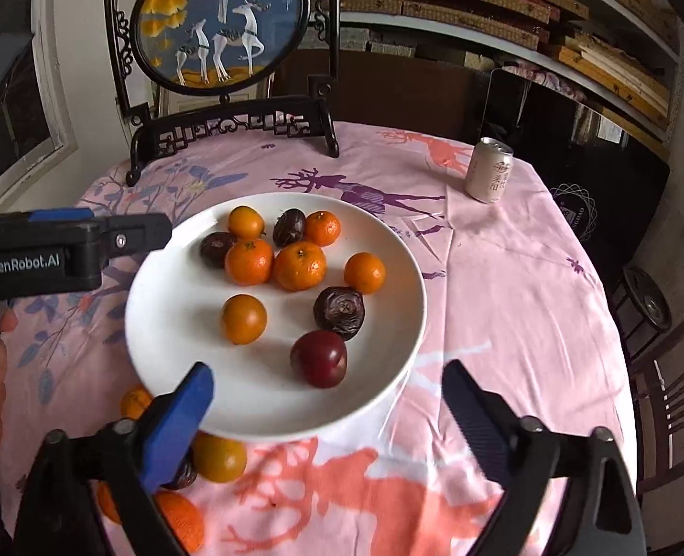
Work out how far the surface at (324, 372) is from the surface at (135, 147). (Unit: mm)
=> 518 mm
Okay, how far behind the surface at (224, 452) does the surface at (535, 287) sit in mm?
=> 139 mm
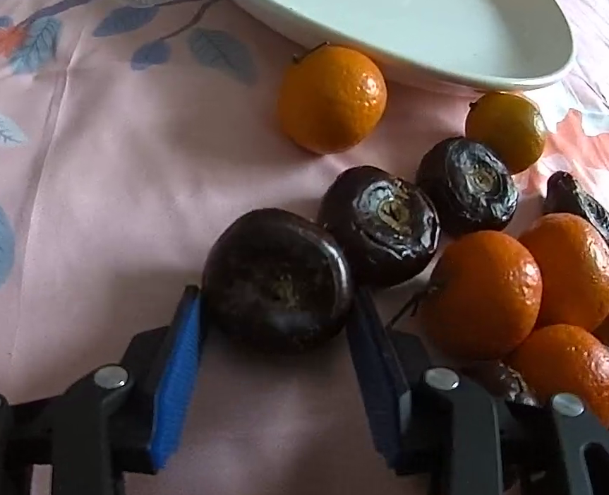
Work out how far the surface at (356, 477) is from the surface at (172, 7). (Unit: mm)
=> 218 mm
Okay, how far behind the surface at (170, 347) does the surface at (427, 331) sit in mm?
=> 43 mm
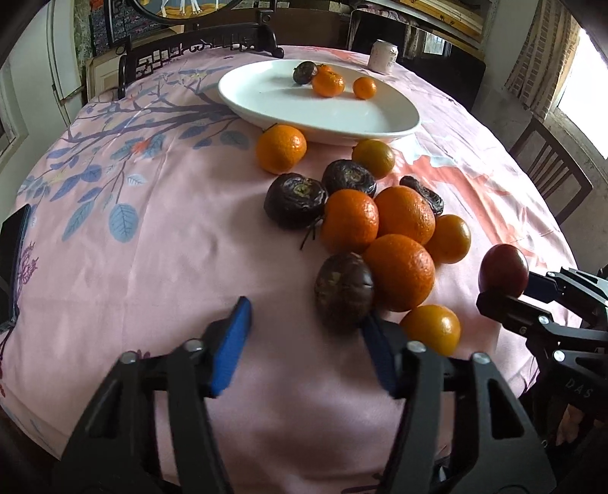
Work out how far the surface at (285, 63) is from the surface at (405, 248). (Unit: mm)
=> 358 mm
Okay, how far behind the surface at (421, 297) does the surface at (153, 176) sit in mm?
=> 65 mm
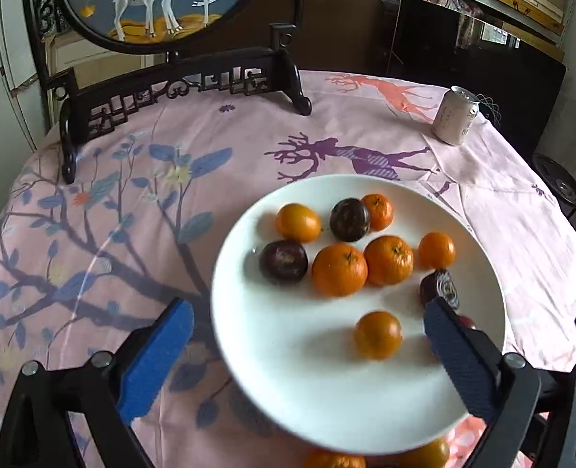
Work out how far the surface at (202, 253) is from the surface at (437, 159). (Unit: mm)
=> 348 mm
